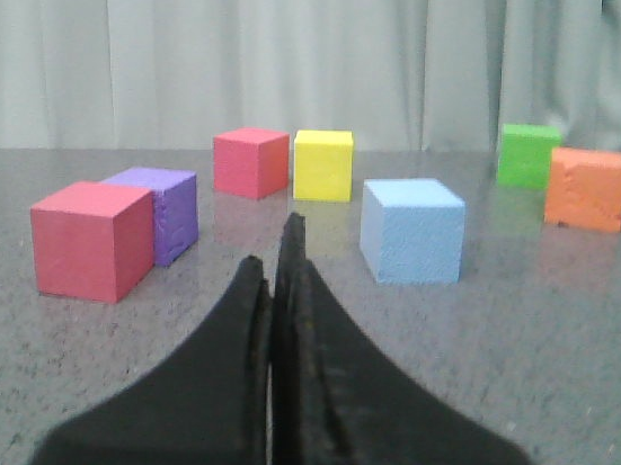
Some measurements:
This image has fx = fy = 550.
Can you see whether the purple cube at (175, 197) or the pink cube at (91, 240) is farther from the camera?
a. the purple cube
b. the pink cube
a

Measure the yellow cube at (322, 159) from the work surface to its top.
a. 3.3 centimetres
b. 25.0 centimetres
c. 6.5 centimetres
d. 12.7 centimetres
c

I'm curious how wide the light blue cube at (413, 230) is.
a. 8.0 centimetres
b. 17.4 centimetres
a

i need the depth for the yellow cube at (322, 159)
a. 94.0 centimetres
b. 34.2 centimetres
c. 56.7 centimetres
c

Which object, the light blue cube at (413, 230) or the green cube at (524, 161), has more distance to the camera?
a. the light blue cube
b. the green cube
b

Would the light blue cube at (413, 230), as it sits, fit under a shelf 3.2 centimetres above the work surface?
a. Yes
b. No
b

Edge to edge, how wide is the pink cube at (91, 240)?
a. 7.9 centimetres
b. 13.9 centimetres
a

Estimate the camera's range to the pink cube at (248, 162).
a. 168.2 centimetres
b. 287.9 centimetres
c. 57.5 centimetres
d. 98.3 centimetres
c

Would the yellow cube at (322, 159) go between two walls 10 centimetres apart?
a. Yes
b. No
a

